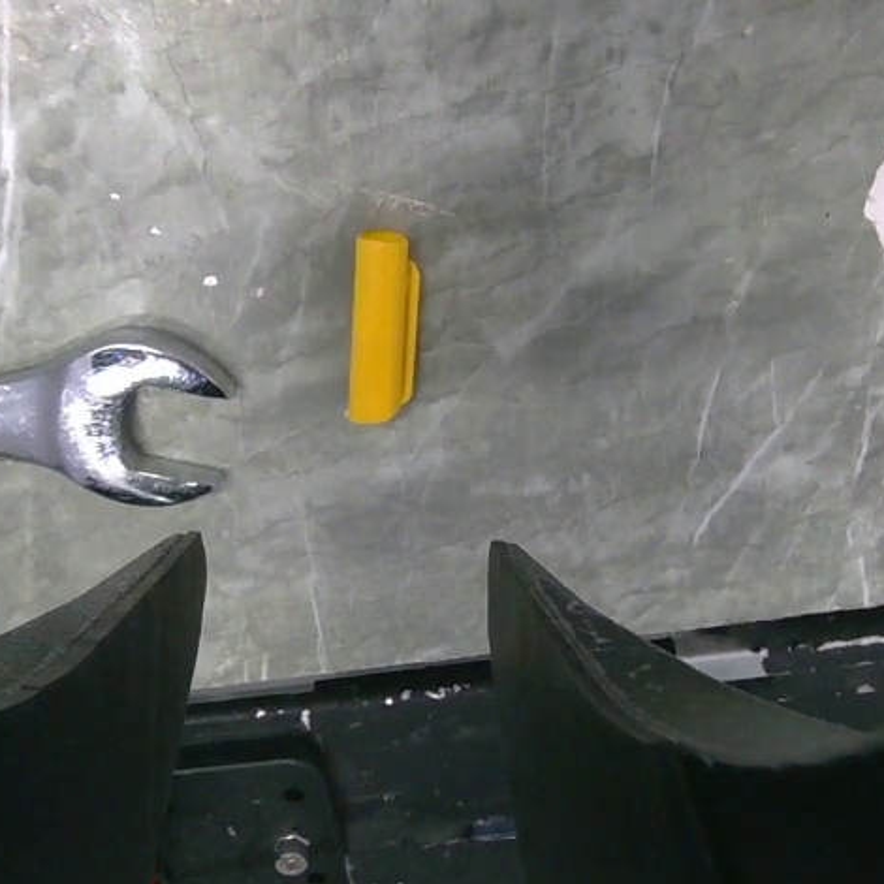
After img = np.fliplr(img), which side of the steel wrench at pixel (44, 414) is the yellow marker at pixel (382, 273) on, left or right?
left

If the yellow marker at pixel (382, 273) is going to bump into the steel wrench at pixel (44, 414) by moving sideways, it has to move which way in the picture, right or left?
left

